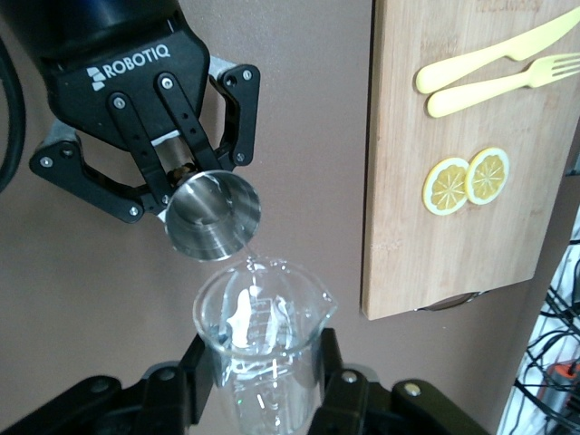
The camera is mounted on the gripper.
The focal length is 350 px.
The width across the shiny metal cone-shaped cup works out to 1.5 inches.
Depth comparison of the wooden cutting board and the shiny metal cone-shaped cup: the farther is the wooden cutting board.
